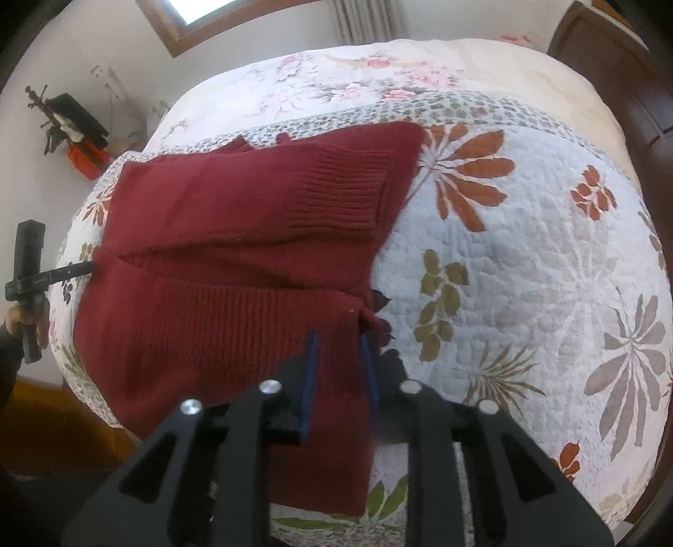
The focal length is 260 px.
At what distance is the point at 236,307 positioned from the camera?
0.17 metres

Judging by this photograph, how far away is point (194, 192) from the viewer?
0.23 m

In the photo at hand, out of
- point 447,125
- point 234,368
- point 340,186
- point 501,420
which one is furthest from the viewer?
point 447,125

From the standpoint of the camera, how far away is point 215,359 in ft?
0.51

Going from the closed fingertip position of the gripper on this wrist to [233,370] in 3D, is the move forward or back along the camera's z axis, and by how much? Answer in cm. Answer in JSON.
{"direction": "forward", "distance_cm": 2.4}

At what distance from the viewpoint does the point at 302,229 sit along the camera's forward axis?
0.18 meters

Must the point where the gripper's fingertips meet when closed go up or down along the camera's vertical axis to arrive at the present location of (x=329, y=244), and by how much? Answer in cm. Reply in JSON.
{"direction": "up", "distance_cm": 6.0}

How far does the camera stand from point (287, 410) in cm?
7.1

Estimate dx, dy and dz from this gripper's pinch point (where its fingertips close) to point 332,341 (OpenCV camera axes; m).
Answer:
(-0.006, 0.005, 0.034)

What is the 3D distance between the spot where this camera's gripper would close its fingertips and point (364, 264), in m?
0.07

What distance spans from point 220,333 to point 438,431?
150 millimetres

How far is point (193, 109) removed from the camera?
2.958 ft

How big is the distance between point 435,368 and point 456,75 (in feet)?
2.60

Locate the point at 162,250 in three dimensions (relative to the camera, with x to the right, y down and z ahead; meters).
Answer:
(-0.176, -0.027, 0.212)

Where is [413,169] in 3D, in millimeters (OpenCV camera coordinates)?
(66, -96, 208)

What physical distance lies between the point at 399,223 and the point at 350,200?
50 millimetres

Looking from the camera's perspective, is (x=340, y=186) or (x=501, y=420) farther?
(x=340, y=186)

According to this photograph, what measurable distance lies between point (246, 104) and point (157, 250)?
829mm

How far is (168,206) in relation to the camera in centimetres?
22.8

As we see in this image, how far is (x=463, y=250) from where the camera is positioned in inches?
8.69

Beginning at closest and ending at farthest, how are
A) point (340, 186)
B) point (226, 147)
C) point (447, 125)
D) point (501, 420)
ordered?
point (501, 420)
point (340, 186)
point (447, 125)
point (226, 147)

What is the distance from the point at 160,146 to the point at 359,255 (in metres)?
1.21

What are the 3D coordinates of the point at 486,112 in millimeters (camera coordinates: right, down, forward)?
(186, -207, 237)

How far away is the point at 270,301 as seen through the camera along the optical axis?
17.1 centimetres

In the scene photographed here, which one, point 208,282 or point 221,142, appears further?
point 221,142

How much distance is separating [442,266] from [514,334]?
10.2cm

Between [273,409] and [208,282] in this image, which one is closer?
[273,409]
